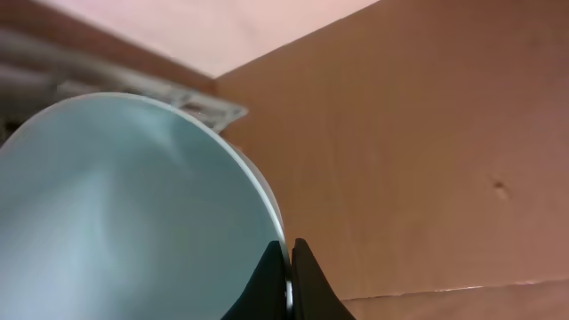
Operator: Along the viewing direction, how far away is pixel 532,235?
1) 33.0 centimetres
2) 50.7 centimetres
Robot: 1) 33.0 centimetres
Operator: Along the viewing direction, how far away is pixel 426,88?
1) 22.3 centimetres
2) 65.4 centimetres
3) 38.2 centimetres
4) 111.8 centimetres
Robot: 3) 38.2 centimetres
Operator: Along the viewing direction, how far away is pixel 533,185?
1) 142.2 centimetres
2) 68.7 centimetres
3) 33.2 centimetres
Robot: 3) 33.2 centimetres
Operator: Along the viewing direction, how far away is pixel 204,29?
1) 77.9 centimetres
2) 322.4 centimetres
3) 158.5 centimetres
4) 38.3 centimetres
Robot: 4) 38.3 centimetres
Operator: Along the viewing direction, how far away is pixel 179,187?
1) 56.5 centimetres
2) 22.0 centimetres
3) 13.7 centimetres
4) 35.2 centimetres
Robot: 3) 13.7 centimetres
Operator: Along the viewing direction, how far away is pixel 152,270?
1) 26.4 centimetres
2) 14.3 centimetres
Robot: 2) 14.3 centimetres
